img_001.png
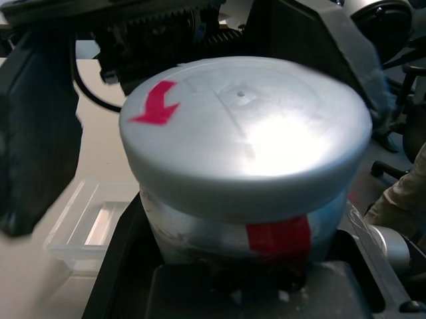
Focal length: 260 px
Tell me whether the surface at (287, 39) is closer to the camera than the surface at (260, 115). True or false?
False
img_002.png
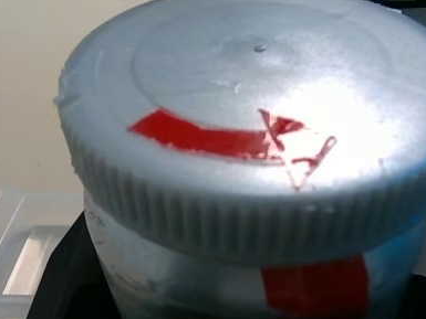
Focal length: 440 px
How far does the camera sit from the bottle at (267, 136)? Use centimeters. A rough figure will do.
6cm
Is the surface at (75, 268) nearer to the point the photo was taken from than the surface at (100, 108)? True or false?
False
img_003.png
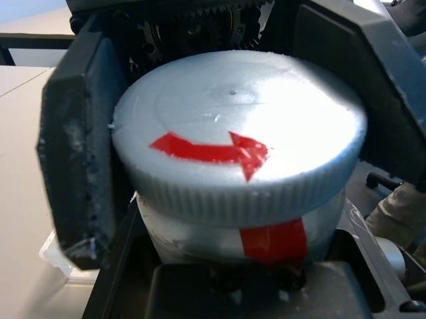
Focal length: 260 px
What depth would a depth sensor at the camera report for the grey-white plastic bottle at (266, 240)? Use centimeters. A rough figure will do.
6cm
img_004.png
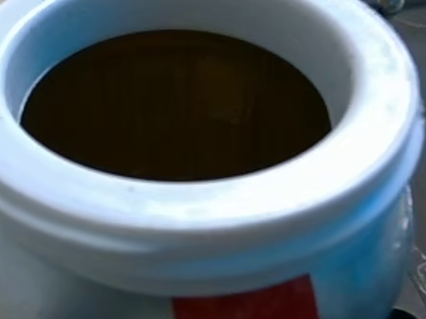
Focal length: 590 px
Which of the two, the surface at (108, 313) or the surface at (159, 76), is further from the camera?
The surface at (159, 76)
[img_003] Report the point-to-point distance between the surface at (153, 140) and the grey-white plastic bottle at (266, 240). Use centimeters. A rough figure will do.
4cm
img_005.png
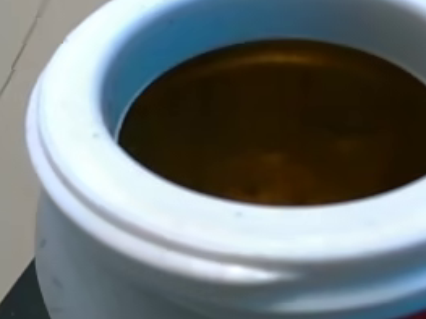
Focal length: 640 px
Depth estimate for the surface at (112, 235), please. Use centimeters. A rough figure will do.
6cm
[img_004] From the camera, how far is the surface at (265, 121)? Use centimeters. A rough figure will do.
9cm
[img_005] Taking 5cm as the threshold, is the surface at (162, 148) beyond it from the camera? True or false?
True
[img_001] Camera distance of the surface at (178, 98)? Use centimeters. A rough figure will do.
7cm
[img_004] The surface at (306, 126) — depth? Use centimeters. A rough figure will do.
9cm
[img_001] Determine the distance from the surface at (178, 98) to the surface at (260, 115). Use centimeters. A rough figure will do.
2cm
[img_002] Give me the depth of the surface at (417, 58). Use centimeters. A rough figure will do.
7cm
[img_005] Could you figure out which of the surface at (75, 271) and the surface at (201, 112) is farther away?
The surface at (201, 112)
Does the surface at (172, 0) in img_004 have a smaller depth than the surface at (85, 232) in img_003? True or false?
False
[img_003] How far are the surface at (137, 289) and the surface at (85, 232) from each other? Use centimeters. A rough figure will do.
4cm
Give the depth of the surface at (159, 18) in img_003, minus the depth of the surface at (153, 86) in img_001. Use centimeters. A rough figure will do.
2cm
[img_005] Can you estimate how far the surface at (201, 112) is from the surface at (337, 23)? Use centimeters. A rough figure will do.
2cm
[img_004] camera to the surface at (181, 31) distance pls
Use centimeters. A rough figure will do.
9cm
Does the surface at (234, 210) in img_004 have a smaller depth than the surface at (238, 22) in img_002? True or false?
True
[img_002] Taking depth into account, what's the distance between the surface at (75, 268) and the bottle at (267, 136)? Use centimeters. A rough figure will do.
5cm
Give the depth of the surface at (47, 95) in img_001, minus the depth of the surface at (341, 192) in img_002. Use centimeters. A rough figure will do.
3cm
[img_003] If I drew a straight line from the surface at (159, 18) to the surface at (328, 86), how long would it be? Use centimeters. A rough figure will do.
7cm
